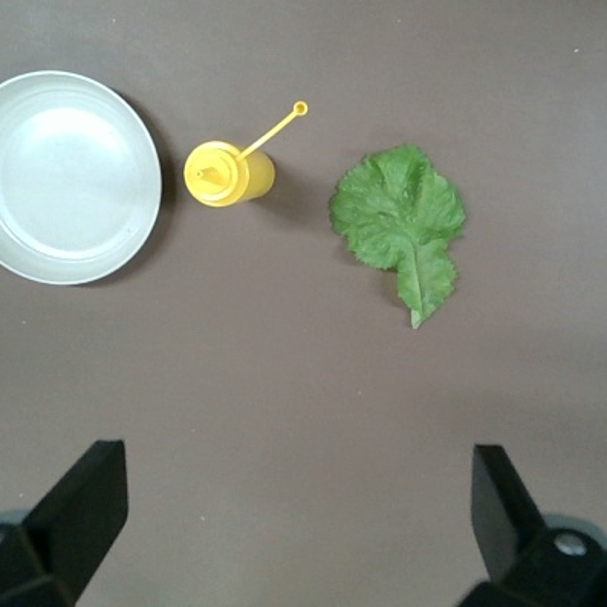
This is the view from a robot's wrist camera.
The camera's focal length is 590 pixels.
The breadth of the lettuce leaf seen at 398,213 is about 142 mm.
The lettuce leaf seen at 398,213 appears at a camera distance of 547 mm.
